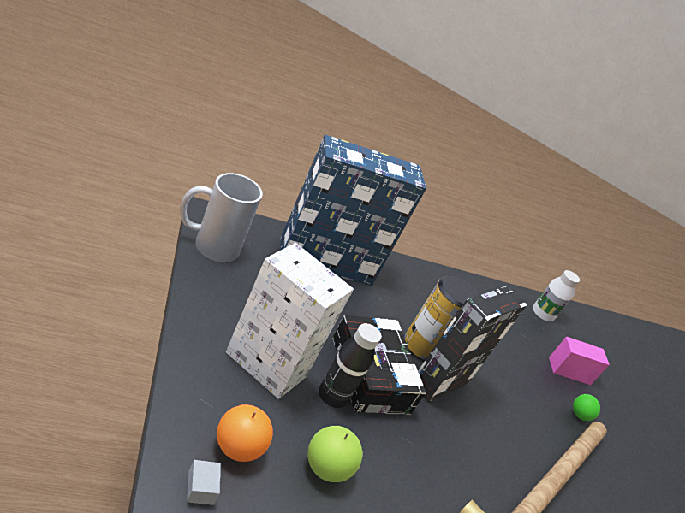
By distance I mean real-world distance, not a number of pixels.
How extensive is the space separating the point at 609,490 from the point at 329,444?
17.72 inches

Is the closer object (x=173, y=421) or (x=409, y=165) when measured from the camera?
(x=173, y=421)

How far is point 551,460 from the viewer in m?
0.96

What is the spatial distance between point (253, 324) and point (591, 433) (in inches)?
20.80

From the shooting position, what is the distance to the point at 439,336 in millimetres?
986

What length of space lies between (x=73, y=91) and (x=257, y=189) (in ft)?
6.13

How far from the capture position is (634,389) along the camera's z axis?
1.18 metres

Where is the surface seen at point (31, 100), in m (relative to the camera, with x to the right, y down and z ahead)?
(-1.092, -0.549, 2.418)

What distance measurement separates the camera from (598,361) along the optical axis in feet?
3.62

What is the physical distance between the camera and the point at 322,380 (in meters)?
0.91

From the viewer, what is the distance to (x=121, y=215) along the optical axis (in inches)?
84.26

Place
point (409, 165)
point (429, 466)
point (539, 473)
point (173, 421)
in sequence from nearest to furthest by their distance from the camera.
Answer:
point (173, 421) < point (429, 466) < point (539, 473) < point (409, 165)

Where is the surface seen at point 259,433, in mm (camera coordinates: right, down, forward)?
(-90, 192, 743)

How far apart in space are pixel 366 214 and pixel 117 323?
3.387 feet

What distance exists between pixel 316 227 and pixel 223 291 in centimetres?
17.0

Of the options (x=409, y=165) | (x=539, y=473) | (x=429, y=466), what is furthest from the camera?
(x=409, y=165)

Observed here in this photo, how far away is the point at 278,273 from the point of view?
787mm

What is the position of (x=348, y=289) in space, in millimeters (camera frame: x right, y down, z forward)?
(7, 39, 806)

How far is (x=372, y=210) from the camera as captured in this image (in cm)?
101.8

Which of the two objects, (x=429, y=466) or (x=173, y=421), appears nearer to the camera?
(x=173, y=421)

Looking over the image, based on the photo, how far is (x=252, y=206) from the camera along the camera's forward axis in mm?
965

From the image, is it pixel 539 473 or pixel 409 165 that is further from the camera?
pixel 409 165

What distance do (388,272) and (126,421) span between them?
80.8 centimetres
